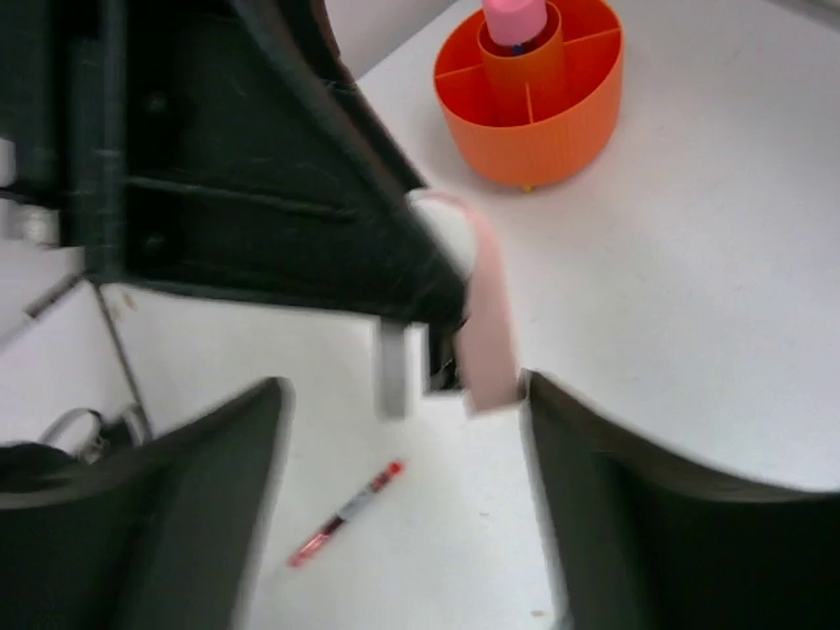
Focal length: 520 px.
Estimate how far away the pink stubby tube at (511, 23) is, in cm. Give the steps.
True size ≈ 4.2 cm
Edge pixels: (487, 23), (546, 23)
Size in pixels = 546 - 487 = 59 px
Depth = focal length * true size / size in pixels = 520 * 4.2 / 59 = 37.0 cm
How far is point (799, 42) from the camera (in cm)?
43.9
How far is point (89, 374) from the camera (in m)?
0.546
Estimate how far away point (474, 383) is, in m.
0.147
